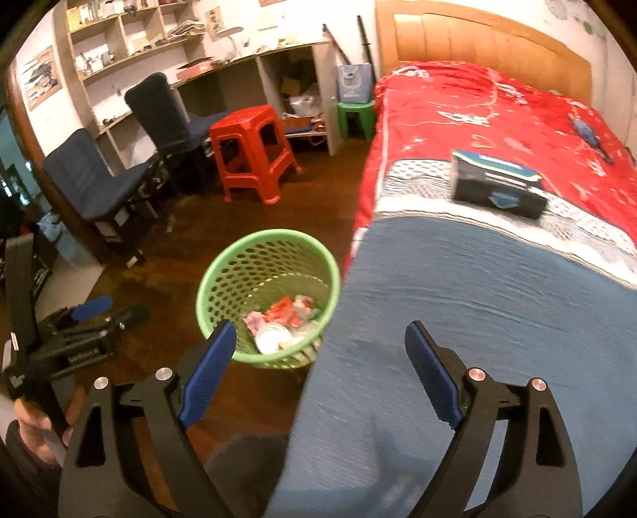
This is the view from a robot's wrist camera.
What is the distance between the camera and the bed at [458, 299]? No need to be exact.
0.23 m

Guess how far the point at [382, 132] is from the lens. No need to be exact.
0.62 m

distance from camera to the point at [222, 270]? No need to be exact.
0.48 m

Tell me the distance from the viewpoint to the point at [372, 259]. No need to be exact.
0.32 m

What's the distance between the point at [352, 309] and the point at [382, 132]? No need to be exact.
0.55 m

